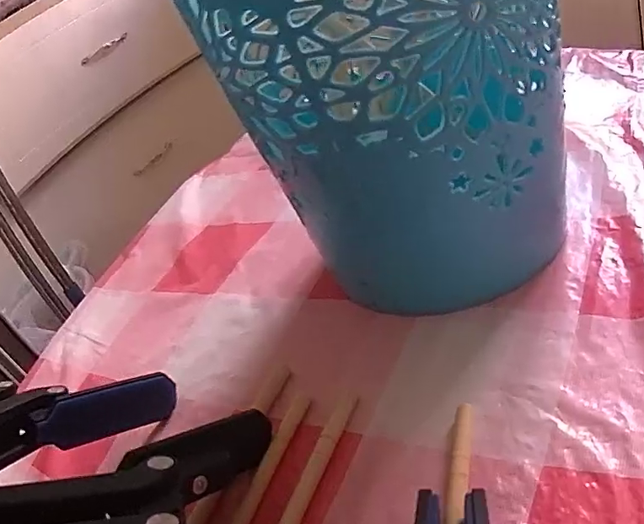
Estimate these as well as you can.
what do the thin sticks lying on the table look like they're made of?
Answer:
they look like they're made of wood.
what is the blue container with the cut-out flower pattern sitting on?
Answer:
it's sitting on a table covered with a red and white checkered tablecloth.
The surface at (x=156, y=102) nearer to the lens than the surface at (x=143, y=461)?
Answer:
no
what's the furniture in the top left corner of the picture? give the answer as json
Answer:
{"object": "white drawers"}
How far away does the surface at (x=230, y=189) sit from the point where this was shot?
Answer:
34.1 cm.
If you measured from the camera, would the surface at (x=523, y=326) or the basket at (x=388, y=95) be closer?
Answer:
Going with the basket at (x=388, y=95).
